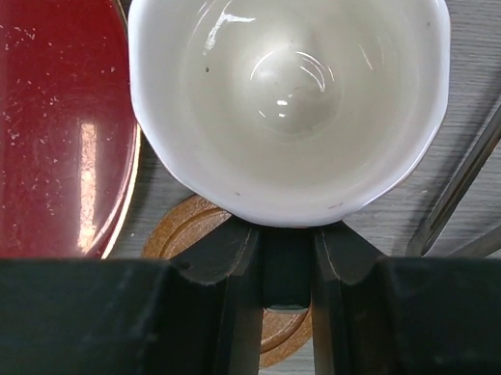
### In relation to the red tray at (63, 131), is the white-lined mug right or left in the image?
Right

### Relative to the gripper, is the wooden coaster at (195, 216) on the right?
No

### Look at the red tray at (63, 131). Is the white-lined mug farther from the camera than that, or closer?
Closer

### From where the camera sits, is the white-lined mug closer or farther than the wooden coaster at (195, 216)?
Closer

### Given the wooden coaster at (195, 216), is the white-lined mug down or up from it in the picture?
Up

